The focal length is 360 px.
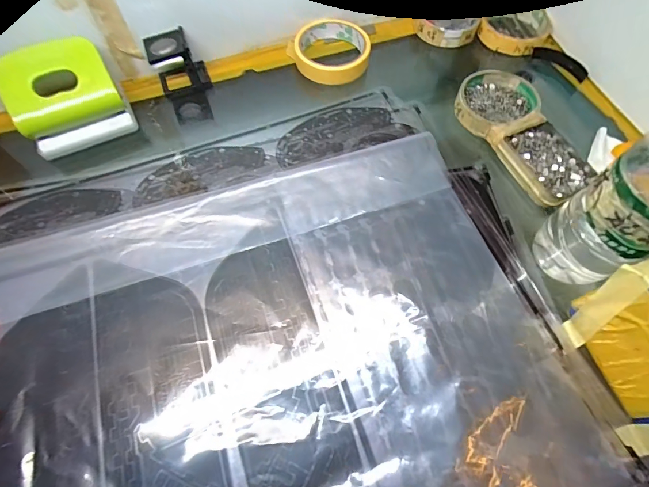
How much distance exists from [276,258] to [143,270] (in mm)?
117

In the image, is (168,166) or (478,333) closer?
(478,333)

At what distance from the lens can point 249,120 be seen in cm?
49.0

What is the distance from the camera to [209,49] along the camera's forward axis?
428 mm

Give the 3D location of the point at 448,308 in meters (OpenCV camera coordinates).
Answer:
(0.103, 0.054, 0.298)

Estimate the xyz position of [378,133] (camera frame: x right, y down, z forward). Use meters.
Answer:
(0.058, -0.119, 0.390)

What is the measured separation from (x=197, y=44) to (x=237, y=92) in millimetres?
66

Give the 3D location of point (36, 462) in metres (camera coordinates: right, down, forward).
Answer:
(-0.197, 0.150, 0.247)

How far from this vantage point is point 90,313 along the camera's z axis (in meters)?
0.295

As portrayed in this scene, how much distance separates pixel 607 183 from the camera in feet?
0.779

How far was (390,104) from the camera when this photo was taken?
1.340 feet

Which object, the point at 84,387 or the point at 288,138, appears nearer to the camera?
the point at 84,387

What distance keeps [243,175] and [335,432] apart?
0.245m

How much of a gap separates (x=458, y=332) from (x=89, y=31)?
439 millimetres

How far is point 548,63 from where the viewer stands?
455 millimetres

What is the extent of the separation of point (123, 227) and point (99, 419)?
6.27 inches

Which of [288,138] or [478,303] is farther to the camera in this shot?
[288,138]

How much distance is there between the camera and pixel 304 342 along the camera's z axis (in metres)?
0.285

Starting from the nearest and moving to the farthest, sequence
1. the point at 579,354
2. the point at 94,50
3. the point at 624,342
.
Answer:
the point at 624,342, the point at 579,354, the point at 94,50

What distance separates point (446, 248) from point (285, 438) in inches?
8.03

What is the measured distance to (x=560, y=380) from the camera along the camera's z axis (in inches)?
10.78

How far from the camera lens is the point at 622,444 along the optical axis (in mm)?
256

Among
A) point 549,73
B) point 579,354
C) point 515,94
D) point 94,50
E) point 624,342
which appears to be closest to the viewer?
point 624,342
